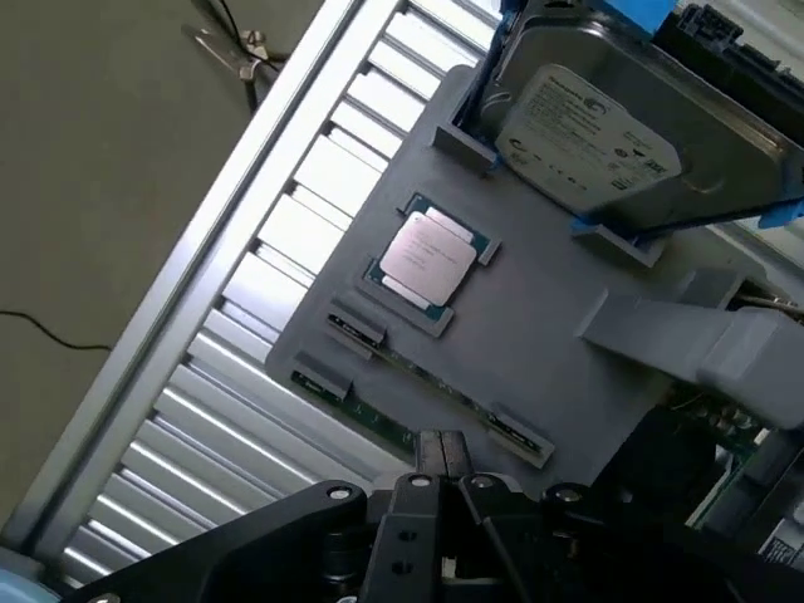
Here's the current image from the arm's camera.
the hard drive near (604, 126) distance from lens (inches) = 7
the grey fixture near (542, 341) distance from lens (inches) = 11
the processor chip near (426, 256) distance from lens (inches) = 10
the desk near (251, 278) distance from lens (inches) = 11
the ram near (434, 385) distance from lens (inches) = 11
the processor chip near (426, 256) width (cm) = 4
